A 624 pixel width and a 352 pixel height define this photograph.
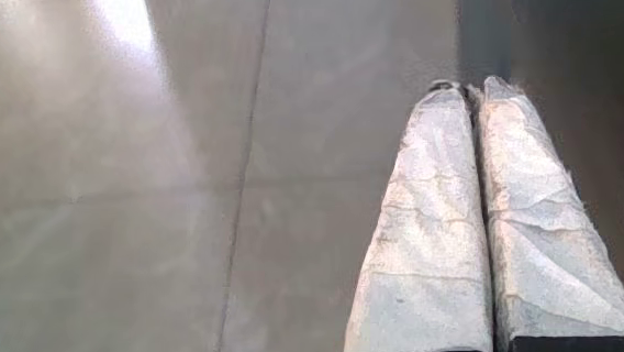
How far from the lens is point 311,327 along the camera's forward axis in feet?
2.900

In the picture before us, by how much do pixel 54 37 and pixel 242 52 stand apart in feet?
1.189

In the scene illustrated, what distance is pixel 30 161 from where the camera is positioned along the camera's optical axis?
3.772 feet

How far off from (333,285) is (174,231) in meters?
0.244

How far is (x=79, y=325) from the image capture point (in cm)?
93.7

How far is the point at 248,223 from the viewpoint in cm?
100.8

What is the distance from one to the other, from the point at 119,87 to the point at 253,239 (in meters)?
0.421

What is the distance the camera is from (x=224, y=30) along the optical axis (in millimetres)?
1321

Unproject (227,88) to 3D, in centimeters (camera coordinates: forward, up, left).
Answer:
(120.8, 14.5, 13.3)

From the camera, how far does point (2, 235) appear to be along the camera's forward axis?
105.5cm

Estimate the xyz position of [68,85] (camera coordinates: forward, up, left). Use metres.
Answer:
(1.266, 0.154, 0.404)

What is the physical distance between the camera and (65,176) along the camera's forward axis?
1117mm

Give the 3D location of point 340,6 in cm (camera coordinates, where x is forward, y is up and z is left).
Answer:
(132.7, 31.6, -5.6)

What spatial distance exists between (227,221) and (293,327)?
19.9 centimetres

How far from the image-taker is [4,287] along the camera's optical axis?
99.2 centimetres

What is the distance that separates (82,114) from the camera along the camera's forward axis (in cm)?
121.1
